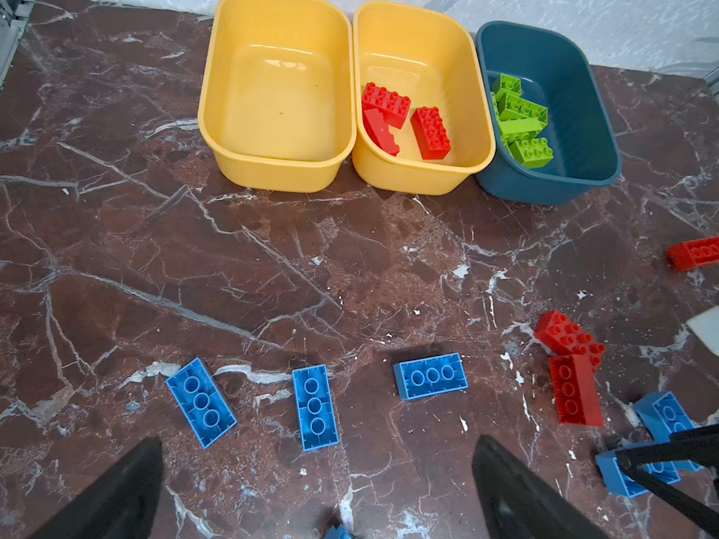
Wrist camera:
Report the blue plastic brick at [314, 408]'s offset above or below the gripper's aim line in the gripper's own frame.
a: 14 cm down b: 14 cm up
a
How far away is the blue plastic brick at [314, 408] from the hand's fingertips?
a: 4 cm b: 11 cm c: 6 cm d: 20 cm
d
